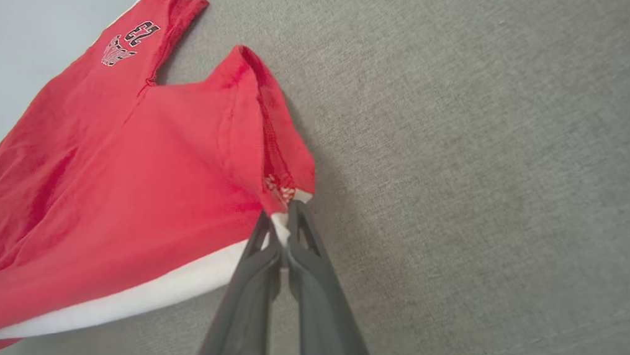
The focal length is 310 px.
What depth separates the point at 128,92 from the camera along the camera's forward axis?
0.825 ft

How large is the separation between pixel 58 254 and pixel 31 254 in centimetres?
4.1

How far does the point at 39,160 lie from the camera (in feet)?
0.875

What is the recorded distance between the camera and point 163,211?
185mm

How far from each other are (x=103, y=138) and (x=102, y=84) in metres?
0.064

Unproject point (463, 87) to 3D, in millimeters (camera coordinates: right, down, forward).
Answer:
(65, -39, 141)

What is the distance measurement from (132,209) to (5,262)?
0.150 meters

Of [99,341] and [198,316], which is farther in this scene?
[99,341]

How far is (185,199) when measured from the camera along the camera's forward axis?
183mm

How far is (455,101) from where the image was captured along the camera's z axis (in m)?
0.140

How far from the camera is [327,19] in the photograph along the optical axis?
192 millimetres

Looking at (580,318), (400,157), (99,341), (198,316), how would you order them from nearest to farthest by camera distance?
1. (580,318)
2. (400,157)
3. (198,316)
4. (99,341)

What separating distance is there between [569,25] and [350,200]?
4.44 inches

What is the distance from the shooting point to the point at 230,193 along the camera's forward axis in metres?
0.172

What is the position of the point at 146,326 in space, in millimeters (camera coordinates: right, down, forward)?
(-113, 99, 187)

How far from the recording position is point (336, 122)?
164mm

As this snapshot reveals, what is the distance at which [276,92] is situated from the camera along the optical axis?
184 millimetres

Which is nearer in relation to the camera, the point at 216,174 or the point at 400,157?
the point at 400,157

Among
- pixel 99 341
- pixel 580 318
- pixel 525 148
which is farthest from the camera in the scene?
pixel 99 341

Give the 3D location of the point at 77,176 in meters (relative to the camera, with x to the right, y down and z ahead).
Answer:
(-0.194, -0.001, 0.235)

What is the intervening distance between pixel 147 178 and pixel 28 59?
23.77 inches

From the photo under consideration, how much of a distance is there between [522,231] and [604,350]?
0.147ft

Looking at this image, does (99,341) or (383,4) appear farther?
(99,341)
